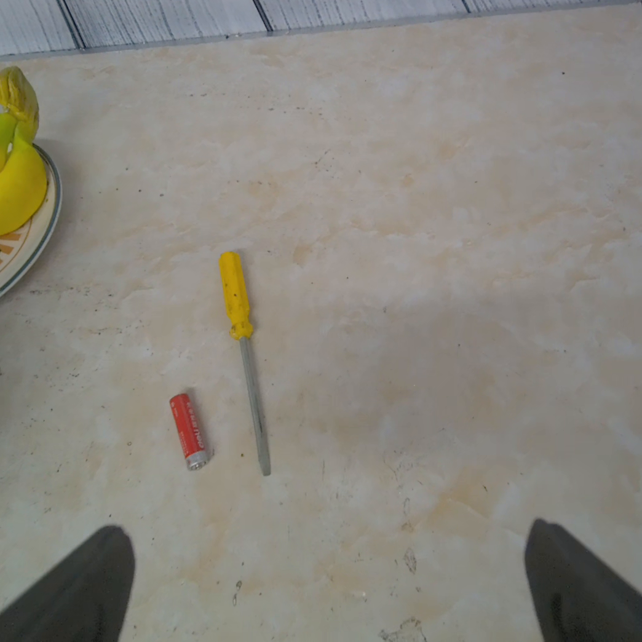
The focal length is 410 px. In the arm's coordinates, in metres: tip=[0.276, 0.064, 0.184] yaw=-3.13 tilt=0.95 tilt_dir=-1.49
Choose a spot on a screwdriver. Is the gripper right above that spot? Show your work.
Screwdriver: pixel (238, 293)
Where the gripper would land: (361, 531)
Offset right in the picture ≈ -0.087 m
Offset up in the picture ≈ 0.146 m
Picture right, in the arm's axes = (cos(yaw), sin(yaw)) = (cos(-3.13), sin(-3.13)) = (-1.000, -0.012)
Picture up, in the arm's axes = (-sin(yaw), cos(yaw)) = (0.012, -1.000)
Move = offset right × picture right + offset up × picture up = -0.087 × (-1.000, -0.012) + 0.146 × (0.012, -1.000) = (0.089, -0.145) m
New position = tip + move = (0.276, 0.064) + (0.089, -0.145) = (0.365, -0.081) m
Distance to move = √(0.089² + (-0.145)²) = 0.170 m
Lined up (within 0.02 m)? 0.170 ≥ 0.02, so no
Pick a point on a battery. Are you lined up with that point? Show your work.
Battery: pixel (187, 431)
Where the gripper would land: (361, 531)
Offset right in the picture ≈ -0.112 m
Offset up in the picture ≈ 0.052 m
Picture right, in the arm's axes = (cos(yaw), sin(yaw)) = (cos(-3.13), sin(-3.13)) = (-1.000, -0.012)
Picture up, in the arm's axes = (-sin(yaw), cos(yaw)) = (0.012, -1.000)
Move = offset right × picture right + offset up × picture up = -0.112 × (-1.000, -0.012) + 0.052 × (0.012, -1.000) = (0.113, -0.051) m
New position = tip + move = (0.276, 0.064) + (0.113, -0.051) = (0.389, 0.013) m
Distance to move = √(0.113² + (-0.051)²) = 0.124 m
Lined up (within 0.02 m)? 0.124 ≥ 0.02, so no
